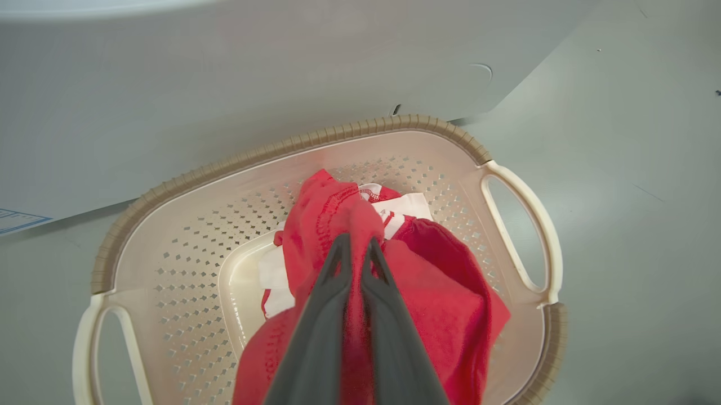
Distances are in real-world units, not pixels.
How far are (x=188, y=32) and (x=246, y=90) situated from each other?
0.166 feet

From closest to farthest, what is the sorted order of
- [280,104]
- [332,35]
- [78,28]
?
[78,28]
[332,35]
[280,104]

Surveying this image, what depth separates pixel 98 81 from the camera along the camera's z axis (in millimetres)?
127

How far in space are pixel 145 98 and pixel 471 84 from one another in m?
0.244

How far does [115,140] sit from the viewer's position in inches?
6.94

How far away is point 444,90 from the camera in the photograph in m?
0.239

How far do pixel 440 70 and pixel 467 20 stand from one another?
0.157 feet

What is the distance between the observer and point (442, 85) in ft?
0.755

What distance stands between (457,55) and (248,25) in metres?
0.141

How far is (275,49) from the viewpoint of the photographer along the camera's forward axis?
142 millimetres

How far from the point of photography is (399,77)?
20.0 centimetres

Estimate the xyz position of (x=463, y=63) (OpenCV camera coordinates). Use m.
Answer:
(0.076, -0.118, 0.204)

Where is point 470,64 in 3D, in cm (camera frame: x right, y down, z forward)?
(8.4, -12.0, 21.0)

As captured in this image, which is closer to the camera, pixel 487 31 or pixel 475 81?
pixel 487 31

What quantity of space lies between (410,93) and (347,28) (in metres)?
0.099

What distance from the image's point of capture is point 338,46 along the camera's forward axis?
0.499 ft

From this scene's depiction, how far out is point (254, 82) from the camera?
16.2 cm

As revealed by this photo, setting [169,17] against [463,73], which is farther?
[463,73]

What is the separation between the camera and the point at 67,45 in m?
0.104

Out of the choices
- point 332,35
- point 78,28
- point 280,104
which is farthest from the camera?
point 280,104

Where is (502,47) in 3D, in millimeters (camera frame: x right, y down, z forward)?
(103, -126, 197)

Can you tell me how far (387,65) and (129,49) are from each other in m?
0.140

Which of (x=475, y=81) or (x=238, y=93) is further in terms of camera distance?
(x=475, y=81)
